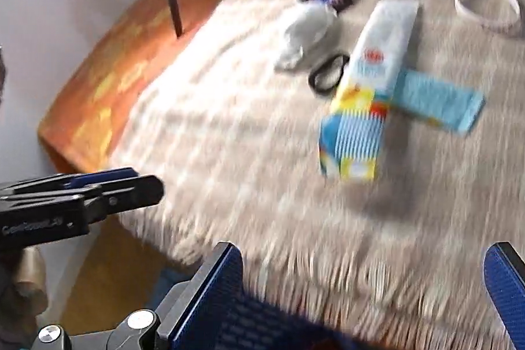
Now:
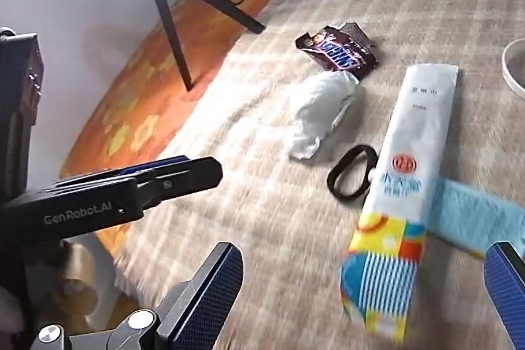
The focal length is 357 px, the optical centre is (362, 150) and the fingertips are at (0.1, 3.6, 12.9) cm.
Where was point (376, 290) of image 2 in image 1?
[350, 138]
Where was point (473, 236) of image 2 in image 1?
[430, 108]
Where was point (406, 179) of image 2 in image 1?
[375, 65]
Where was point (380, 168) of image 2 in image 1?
[354, 57]
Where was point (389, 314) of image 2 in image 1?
[362, 157]
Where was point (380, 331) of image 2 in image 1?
[353, 176]
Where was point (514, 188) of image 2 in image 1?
[463, 77]
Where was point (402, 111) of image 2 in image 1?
[372, 25]
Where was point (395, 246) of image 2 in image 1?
[366, 106]
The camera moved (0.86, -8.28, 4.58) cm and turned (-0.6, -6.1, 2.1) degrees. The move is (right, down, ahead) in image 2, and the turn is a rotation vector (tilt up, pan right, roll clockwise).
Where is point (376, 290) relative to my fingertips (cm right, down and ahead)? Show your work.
In image 1: (350, 138)
Lens distortion: small
Without the rotation = (350, 138) rotated by (0.6, 6.1, -2.1) degrees = (388, 134)
Shift in y = 134 − 290 = -156 px
Pixels from centre = 134 − 150 = -16 px
Depth = (focal length × move down − pixels from centre × move ahead) ÷ shift = (357 × (-8.28) − (-16) × 4.58) ÷ (-156) = (-2955.96 − (-73.28)) ÷ (-156) = -2882.68 ÷ (-156) = 18.5 cm
Right of the camera ≈ 0.8 cm
Down from the camera ≈ 7.7 cm
From the fingertips = (right, down, depth) − fingertips = (0.8, 7.7, 18.5) − (0.1, 3.6, 12.9) = (0.7, 4.1, 5.6) cm
Is that point where the fingertips would close? no
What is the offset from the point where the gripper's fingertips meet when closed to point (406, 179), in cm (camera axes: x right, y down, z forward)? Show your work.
In image 1: (375, 65)
Lens distortion: small
Without the rotation = (375, 65) rotated by (0.6, 6.1, -2.1) degrees = (410, 59)
Shift in y = 59 − 179 = -120 px
Pixels from centre = 59 − 150 = -91 px
Depth = (focal length × move down − pixels from centre × move ahead) ÷ shift = (357 × (-8.28) − (-91) × 4.58) ÷ (-120) = (-2955.96 − (-416.78)) ÷ (-120) = -2539.18 ÷ (-120) = 21.2 cm
Right of the camera = (x − centre x) × depth ÷ focal length = (406 − 362) × 21.2 ÷ 357 = 2.6 cm
Down from the camera = (y − centre y) × depth ÷ focal length = (179 − 150) × 21.2 ÷ 357 = 1.7 cm
From the fingertips = (right, down, depth) − fingertips = (2.6, 1.7, 21.2) − (0.1, 3.6, 12.9) = (2.5, -1.9, 8.3) cm
Is that point where the fingertips would close? no
